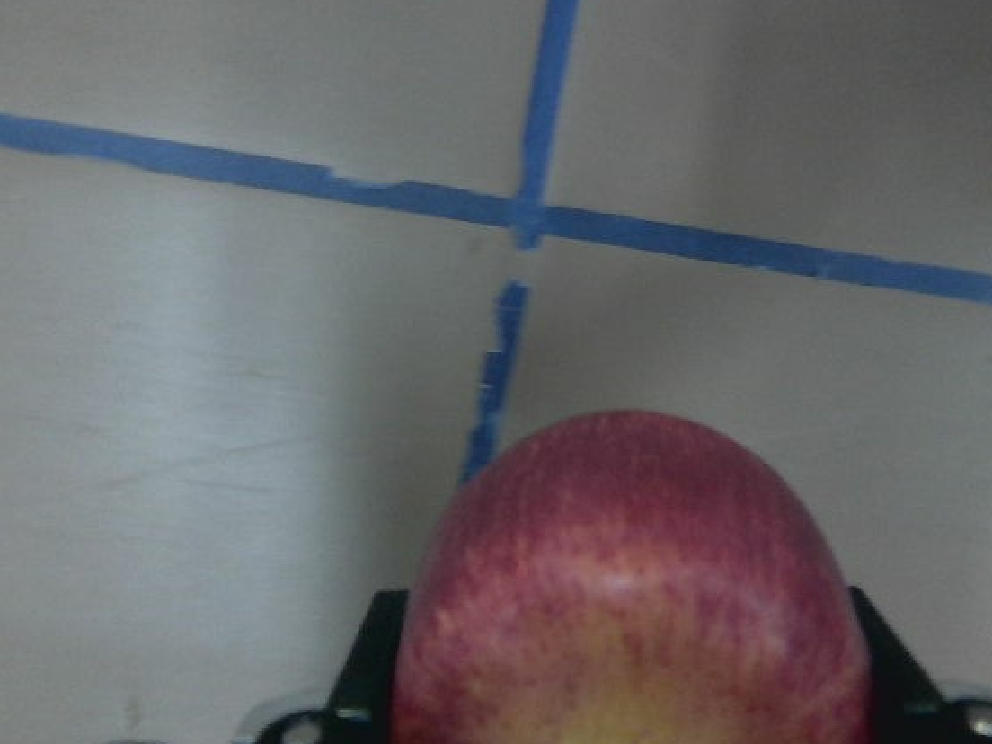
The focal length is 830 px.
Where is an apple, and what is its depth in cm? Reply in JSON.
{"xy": [629, 588], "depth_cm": 13.7}
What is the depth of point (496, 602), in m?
0.139
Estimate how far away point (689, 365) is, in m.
0.287
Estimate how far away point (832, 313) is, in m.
0.287
